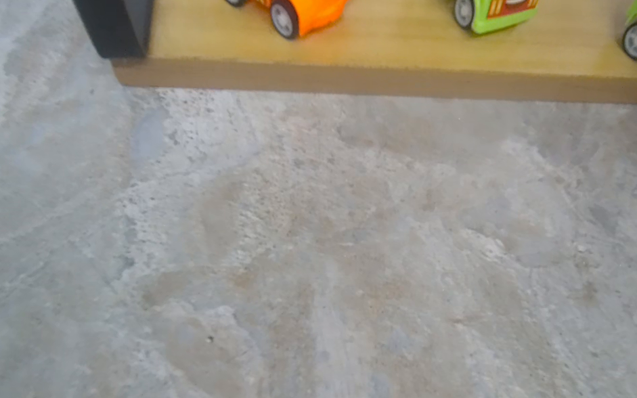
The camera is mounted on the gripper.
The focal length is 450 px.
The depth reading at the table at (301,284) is 12.9 centimeters.
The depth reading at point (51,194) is 14.2 centimeters.
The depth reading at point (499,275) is 13.3 centimeters.
